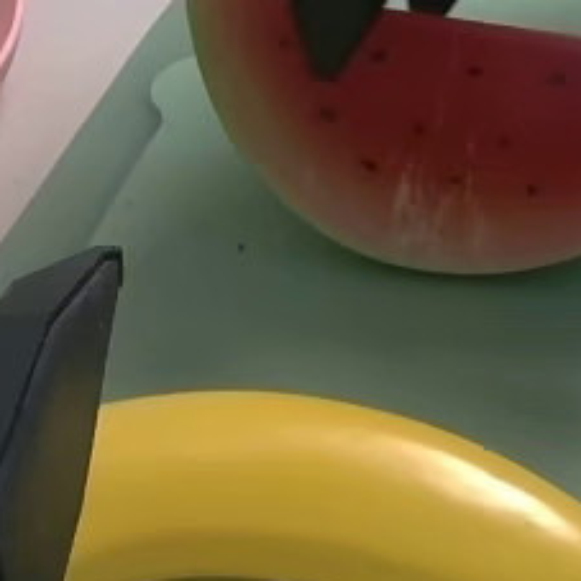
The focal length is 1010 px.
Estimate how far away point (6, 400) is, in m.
0.091
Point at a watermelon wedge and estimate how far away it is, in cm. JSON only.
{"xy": [469, 149], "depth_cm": 22.6}
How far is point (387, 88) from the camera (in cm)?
22.4
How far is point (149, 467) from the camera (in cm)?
17.5
